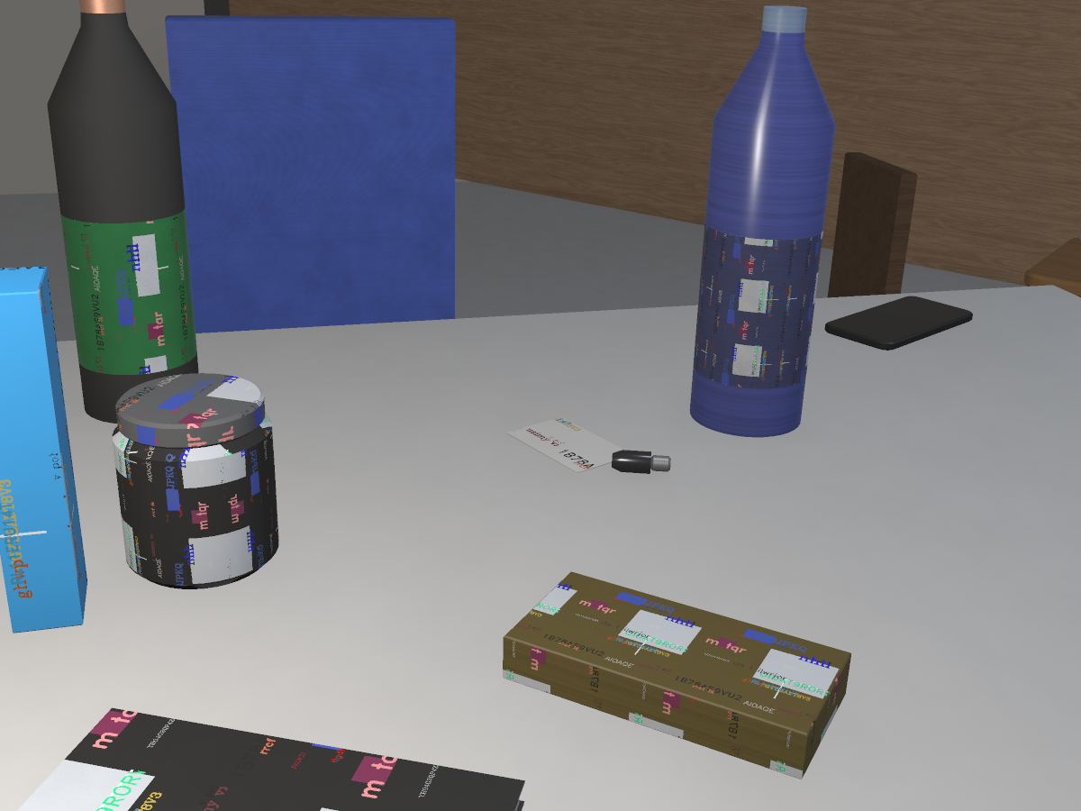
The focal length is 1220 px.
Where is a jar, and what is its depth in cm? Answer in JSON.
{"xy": [195, 479], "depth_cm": 67.5}
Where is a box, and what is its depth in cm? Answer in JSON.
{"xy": [36, 464], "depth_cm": 62.8}
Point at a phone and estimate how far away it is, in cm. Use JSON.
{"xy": [898, 323], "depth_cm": 118.2}
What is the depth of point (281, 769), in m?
0.545
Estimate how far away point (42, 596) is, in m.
0.656
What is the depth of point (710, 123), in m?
4.589
